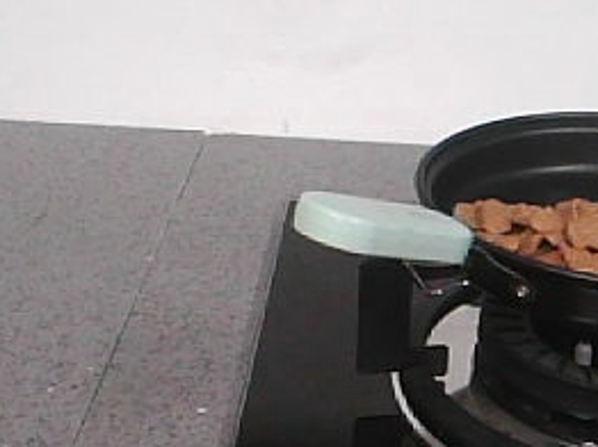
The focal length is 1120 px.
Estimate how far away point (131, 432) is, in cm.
43.0
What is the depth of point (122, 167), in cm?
64.2
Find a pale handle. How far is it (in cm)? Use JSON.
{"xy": [368, 226], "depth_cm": 32.6}
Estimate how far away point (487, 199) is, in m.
0.45
